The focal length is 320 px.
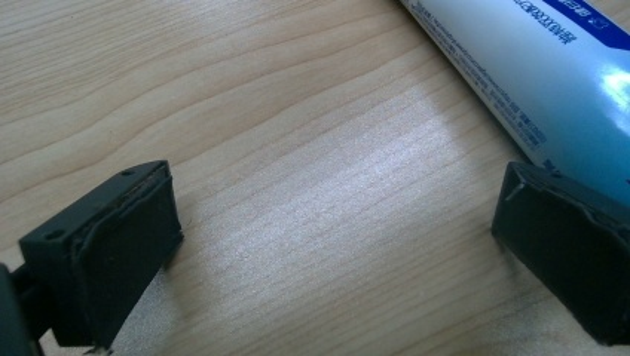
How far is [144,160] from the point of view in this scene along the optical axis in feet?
0.351

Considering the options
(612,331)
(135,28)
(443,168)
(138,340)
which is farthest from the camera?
(135,28)

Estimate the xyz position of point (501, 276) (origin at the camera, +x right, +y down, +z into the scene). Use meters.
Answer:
(0.055, 0.029, 0.095)

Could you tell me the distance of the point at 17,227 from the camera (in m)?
0.097

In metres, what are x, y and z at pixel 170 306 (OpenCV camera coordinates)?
(-0.041, 0.036, 0.090)

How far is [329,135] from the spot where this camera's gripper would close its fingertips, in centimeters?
1.7

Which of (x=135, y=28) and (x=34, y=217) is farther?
(x=135, y=28)

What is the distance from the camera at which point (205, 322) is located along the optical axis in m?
0.089

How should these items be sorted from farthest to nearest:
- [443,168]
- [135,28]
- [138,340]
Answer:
1. [135,28]
2. [443,168]
3. [138,340]

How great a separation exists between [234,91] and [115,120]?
42 millimetres

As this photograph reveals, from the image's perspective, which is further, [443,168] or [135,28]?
[135,28]

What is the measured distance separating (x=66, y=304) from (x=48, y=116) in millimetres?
87

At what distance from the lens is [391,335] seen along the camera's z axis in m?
0.088

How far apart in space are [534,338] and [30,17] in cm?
21.1

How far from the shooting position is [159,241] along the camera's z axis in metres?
0.077

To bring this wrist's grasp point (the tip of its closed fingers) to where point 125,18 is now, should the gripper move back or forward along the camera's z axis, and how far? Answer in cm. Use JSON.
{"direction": "forward", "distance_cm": 1.8}

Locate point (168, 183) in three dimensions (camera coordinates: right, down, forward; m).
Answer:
(-0.036, 0.001, 0.080)

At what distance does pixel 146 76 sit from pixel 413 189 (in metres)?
0.104

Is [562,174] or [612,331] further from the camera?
[562,174]

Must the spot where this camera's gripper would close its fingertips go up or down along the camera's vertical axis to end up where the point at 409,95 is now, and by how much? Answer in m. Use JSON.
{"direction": "up", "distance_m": 0.032}

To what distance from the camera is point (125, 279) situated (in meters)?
0.066

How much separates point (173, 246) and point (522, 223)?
8.9cm

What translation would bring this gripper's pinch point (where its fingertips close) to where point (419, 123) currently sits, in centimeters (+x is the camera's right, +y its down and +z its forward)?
(2.7, -2.1, 0.2)

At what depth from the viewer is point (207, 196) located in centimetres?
10.3

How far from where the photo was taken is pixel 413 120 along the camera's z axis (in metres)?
0.114

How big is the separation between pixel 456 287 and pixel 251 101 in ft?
0.296

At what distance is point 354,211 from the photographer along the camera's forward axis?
10.1 cm
